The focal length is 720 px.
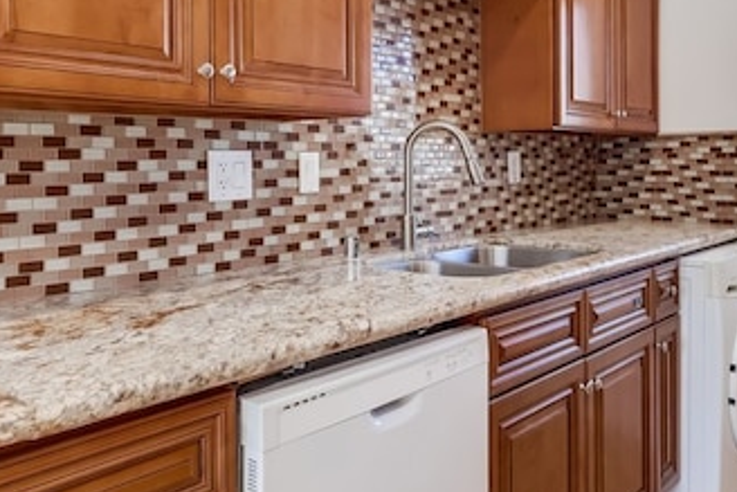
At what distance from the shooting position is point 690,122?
2.82 m

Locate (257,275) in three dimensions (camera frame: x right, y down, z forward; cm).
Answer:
(-26, 6, 174)

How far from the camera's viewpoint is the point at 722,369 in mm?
2242

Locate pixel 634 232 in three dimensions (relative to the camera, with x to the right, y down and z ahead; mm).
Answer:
(976, -53, 2592)

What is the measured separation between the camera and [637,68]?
8.91ft

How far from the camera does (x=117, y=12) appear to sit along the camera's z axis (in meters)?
1.18

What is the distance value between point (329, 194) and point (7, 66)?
3.41ft

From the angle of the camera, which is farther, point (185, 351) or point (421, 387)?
point (421, 387)

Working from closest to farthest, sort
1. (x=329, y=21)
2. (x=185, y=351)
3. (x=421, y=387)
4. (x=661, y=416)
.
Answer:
1. (x=185, y=351)
2. (x=421, y=387)
3. (x=329, y=21)
4. (x=661, y=416)

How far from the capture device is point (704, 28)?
9.01 feet

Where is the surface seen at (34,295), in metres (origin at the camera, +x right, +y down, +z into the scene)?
(-0.64, 0.09, 1.44)

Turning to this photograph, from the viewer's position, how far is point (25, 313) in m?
1.32

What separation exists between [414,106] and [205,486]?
4.94ft

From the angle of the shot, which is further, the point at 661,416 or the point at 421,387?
the point at 661,416

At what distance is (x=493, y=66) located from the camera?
246 cm

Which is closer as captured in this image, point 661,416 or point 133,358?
point 133,358

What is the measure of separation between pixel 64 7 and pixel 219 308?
57 centimetres

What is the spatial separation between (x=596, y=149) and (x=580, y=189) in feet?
0.71

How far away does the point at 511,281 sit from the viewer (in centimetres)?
158

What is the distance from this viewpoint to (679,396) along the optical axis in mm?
2313

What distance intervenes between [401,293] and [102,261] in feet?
2.04

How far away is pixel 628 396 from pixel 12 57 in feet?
5.67

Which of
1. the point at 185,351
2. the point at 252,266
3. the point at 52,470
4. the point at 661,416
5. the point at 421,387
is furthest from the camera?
the point at 661,416
